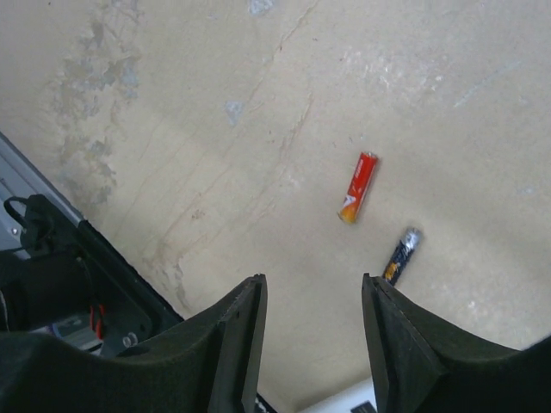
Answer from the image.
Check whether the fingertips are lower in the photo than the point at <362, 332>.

No.

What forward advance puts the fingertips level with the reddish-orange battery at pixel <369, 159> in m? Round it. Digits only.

0.08

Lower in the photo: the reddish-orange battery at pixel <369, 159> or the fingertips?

The fingertips.

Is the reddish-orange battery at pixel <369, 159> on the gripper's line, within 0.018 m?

No.

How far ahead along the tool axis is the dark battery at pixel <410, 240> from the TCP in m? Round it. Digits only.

0.05

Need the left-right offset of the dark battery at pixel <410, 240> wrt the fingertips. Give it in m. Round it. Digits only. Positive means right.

0.05

